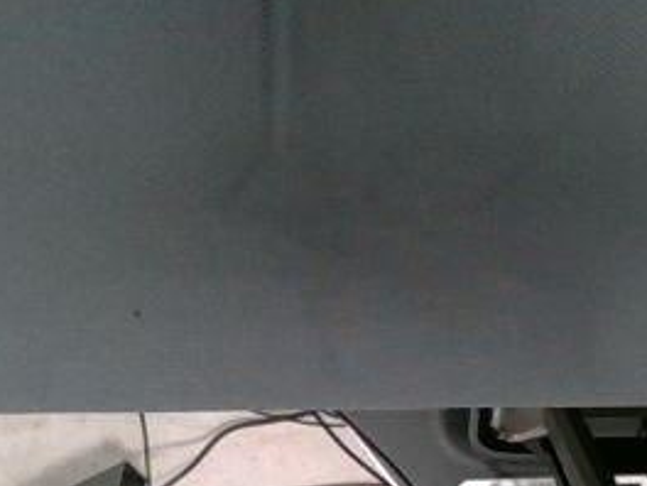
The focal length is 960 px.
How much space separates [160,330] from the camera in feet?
0.743

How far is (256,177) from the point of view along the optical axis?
20.7cm

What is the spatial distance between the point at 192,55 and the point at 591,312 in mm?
106

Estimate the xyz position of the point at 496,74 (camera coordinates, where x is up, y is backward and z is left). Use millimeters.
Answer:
(33, -195, -35)

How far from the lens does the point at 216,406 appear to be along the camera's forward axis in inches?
9.37

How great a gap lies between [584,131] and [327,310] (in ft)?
0.229

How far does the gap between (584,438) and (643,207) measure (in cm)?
56.3

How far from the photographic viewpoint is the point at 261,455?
1.467 m

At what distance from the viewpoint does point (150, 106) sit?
0.654 ft

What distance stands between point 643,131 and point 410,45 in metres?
0.052

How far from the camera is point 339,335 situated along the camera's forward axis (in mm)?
227

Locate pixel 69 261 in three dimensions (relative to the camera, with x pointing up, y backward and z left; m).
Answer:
(-0.005, -0.217, 0.056)

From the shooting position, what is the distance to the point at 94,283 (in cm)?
22.0

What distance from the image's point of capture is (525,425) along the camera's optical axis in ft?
2.857

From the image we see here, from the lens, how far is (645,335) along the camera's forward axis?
22.5cm

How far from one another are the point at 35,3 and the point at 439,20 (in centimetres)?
7.6

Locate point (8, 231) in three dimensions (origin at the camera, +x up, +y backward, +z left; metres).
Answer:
(0.002, -0.214, 0.068)

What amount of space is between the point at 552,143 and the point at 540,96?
11 mm
